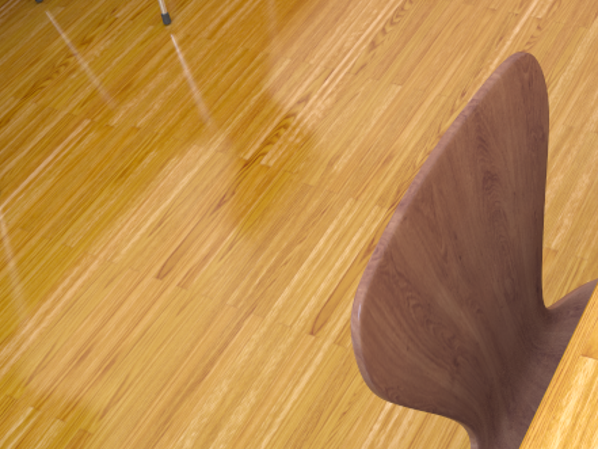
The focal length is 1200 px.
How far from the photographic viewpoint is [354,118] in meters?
2.24

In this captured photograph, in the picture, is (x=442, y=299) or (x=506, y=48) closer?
(x=442, y=299)

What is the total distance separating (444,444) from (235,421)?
0.31 meters

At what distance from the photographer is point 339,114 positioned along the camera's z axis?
2262 mm

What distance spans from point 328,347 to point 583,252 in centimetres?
43

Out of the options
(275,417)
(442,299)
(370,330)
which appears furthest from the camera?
(275,417)

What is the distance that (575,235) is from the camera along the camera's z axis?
1.90 m

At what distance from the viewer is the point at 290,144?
2.23 m

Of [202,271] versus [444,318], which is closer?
[444,318]

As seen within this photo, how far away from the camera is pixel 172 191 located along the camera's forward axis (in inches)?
86.7

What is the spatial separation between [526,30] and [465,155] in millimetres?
1314

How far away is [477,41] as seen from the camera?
2339mm

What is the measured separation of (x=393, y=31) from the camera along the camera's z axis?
7.95ft

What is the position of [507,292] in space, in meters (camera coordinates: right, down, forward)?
(0.21, 0.07, 1.18)

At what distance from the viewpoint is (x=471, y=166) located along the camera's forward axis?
1101 millimetres

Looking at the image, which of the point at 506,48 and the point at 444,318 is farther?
the point at 506,48

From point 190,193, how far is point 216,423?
53 centimetres

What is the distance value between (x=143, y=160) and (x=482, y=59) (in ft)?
2.20

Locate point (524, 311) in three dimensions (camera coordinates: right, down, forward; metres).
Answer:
(0.23, 0.09, 1.21)

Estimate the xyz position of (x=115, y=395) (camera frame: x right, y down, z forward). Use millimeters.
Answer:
(-272, 255, 1881)

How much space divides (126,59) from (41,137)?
10.4 inches

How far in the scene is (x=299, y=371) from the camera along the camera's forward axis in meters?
1.83

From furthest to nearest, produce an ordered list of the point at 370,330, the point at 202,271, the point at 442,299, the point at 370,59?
the point at 370,59, the point at 202,271, the point at 442,299, the point at 370,330
